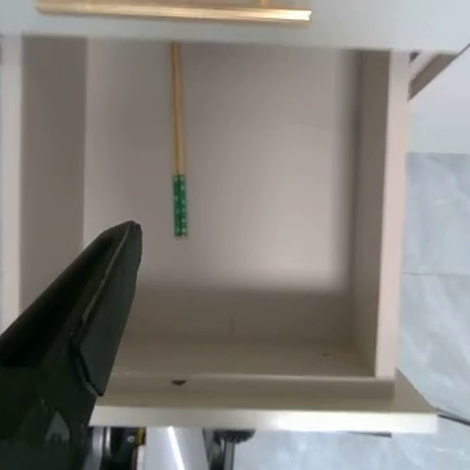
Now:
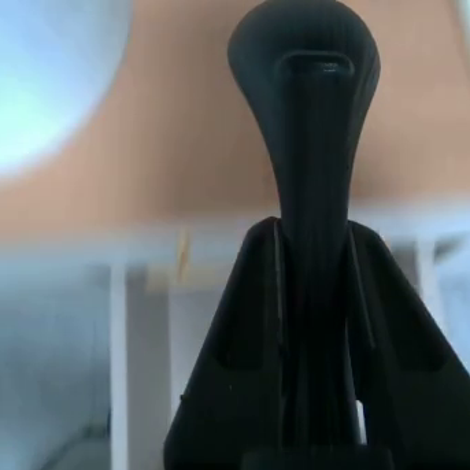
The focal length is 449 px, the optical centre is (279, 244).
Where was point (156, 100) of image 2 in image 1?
out of view
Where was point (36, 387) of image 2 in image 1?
out of view
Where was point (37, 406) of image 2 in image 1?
out of view
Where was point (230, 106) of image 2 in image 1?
out of view
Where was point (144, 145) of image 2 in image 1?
out of view
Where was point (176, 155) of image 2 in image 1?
out of view
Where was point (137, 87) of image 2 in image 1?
out of view
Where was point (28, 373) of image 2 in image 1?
out of view
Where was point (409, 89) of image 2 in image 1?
out of view
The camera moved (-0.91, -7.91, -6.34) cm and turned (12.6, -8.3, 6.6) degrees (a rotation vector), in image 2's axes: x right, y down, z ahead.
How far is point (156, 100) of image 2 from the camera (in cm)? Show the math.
In image 1: out of view, so can't triangulate
Depth ≈ 20.1 cm
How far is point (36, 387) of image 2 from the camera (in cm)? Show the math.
In image 1: out of view, so can't triangulate
Depth ≈ 94.7 cm
